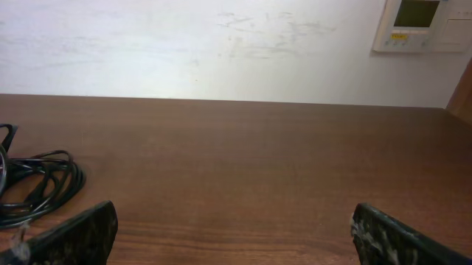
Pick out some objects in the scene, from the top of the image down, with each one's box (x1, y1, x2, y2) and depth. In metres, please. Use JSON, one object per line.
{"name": "white wall control panel", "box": [373, 0, 472, 52], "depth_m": 0.518}
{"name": "black coiled cable", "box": [0, 124, 86, 229], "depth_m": 0.364}

